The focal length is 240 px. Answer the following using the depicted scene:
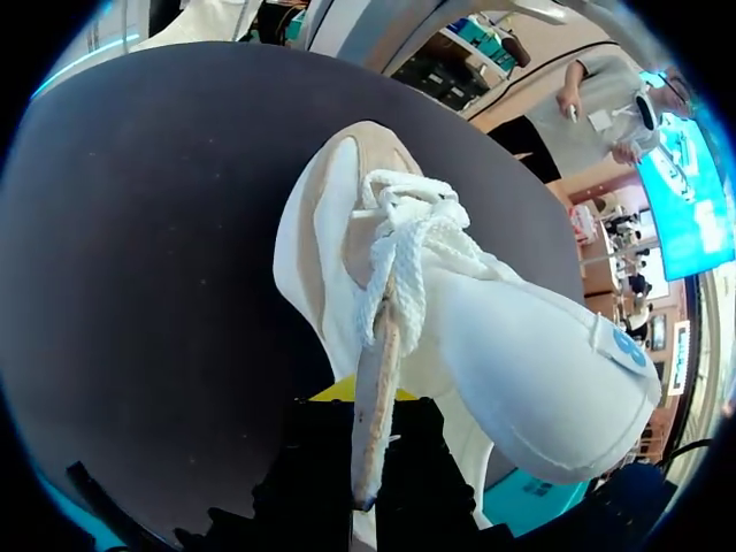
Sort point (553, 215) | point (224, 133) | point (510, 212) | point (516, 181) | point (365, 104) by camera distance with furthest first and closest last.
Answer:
point (553, 215)
point (516, 181)
point (510, 212)
point (365, 104)
point (224, 133)

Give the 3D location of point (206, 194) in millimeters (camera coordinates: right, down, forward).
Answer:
(-129, -70, 157)

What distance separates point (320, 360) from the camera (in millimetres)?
178

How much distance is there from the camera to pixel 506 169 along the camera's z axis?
391 mm

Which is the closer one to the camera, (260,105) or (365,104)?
(260,105)

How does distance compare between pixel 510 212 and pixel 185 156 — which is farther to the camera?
pixel 510 212

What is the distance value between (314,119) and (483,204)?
256 mm

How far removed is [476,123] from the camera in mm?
1926

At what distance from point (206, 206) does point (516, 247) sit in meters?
0.416

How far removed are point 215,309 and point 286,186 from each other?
116 millimetres

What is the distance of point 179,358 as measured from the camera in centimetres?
13.0

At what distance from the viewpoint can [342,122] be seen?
0.229m

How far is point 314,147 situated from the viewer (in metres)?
0.208

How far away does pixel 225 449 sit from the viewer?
0.129m

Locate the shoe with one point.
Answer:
(482, 332)

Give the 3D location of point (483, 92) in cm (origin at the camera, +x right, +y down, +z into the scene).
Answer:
(91.8, -147.6, 129.9)

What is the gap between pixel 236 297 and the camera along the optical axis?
0.159 meters

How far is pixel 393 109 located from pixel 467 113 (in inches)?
75.36
